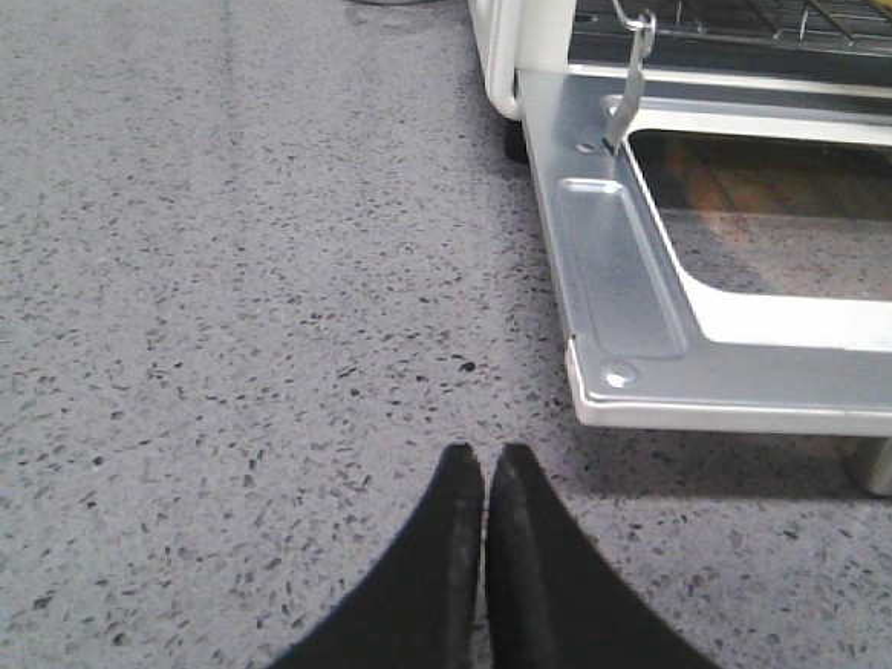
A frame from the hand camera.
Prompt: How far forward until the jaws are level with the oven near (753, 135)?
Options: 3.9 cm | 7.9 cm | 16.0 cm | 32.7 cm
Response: 16.0 cm

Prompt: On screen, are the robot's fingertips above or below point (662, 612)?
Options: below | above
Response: above

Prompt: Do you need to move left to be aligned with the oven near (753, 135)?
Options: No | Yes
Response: No

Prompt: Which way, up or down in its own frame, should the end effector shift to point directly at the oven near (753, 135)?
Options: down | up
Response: up

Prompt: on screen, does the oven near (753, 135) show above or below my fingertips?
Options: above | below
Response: above

